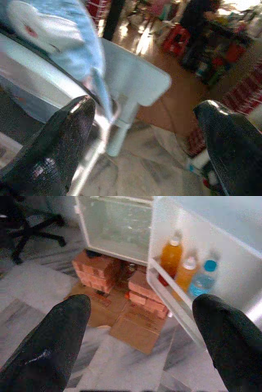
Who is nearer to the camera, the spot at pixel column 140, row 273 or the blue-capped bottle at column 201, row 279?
The blue-capped bottle at column 201, row 279

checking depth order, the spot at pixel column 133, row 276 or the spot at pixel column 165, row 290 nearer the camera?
The spot at pixel column 165, row 290

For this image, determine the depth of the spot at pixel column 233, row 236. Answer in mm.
300 mm

